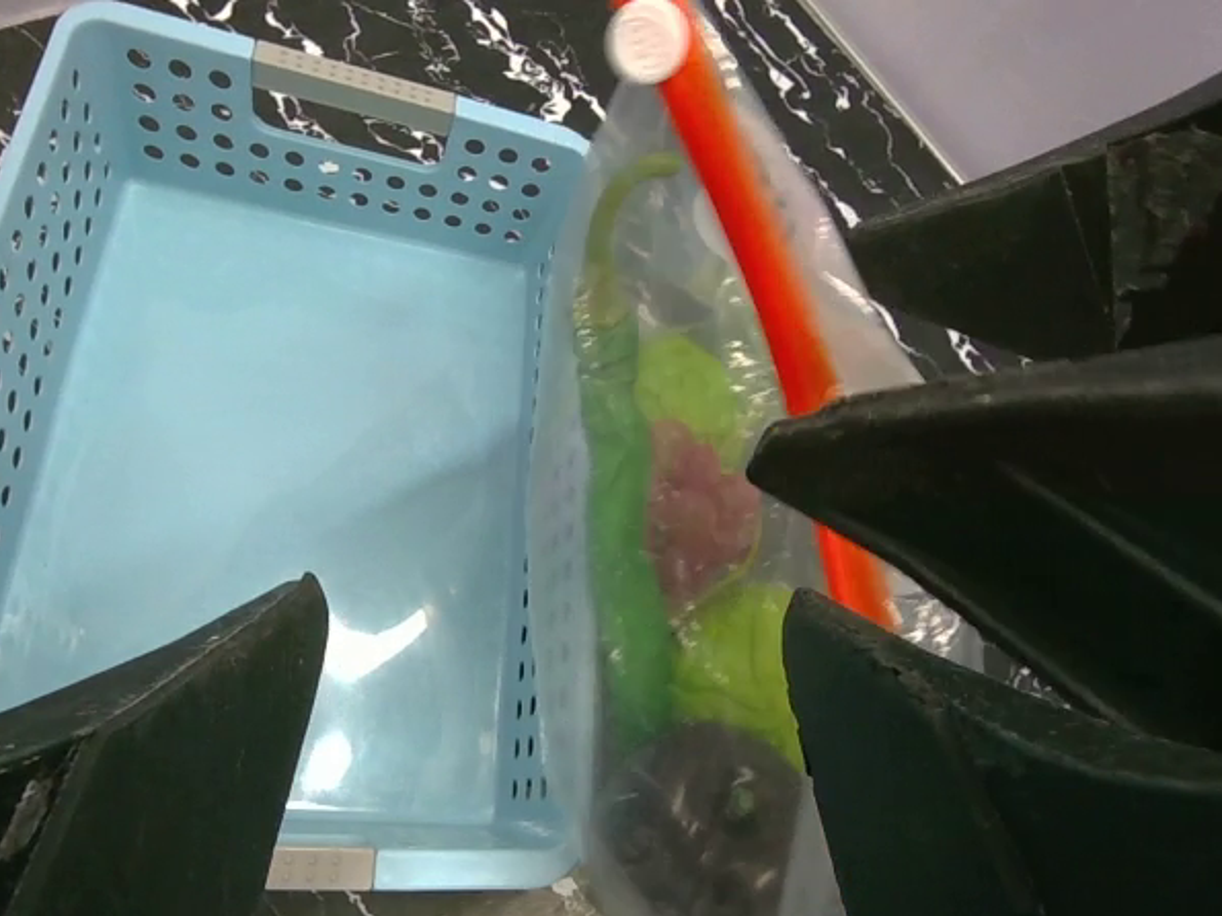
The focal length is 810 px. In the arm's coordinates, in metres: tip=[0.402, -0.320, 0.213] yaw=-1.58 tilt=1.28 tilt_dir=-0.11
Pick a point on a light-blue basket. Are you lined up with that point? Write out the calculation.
Light-blue basket: at (233, 360)
Going straight down, the gripper lands at: (394, 720)
Offset right in the image ~ -0.082 m
Offset up in the image ~ 0.147 m
Image right, in the arm's axes = (cos(yaw), sin(yaw)) = (cos(-1.58), sin(-1.58)) = (-0.009, -1.000)
Image up, in the arm's axes = (-sin(yaw), cos(yaw)) = (1.000, -0.009)
Move = offset right * image right + offset up * image up = -0.082 * (-0.009, -1.000) + 0.147 * (1.000, -0.009) = (0.148, 0.081) m
Goal = tip + move = (0.402, -0.320) + (0.148, 0.081) = (0.550, -0.239) m
Distance to move = sqrt(0.148**2 + 0.081**2) = 0.169 m
Lined up (within 0.02 m)? 0.169 >= 0.02, so no
